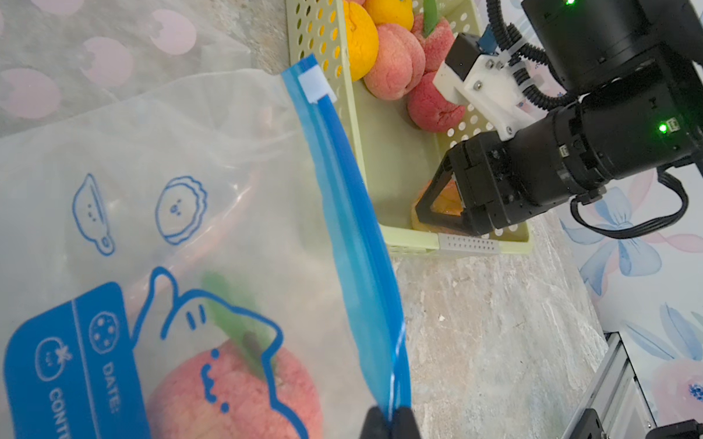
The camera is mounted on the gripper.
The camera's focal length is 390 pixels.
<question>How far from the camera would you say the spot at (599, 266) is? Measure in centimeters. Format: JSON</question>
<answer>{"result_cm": 63.5}</answer>
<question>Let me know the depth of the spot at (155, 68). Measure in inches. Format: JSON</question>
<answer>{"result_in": 9.5}</answer>
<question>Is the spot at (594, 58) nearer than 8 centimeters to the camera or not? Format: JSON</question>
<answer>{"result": false}</answer>
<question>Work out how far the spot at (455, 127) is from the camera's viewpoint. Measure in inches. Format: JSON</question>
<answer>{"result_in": 16.8}</answer>
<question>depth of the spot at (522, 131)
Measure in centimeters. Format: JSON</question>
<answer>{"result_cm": 26.5}</answer>
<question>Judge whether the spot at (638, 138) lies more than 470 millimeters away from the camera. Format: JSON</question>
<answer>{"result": false}</answer>
